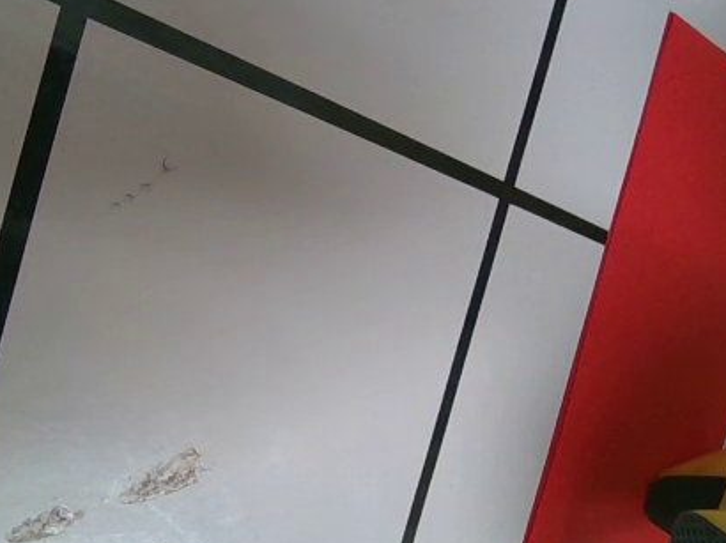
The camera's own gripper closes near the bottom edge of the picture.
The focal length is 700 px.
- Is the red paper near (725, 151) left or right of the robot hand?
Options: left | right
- right
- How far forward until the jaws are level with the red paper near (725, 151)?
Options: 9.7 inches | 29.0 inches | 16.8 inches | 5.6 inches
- 5.6 inches
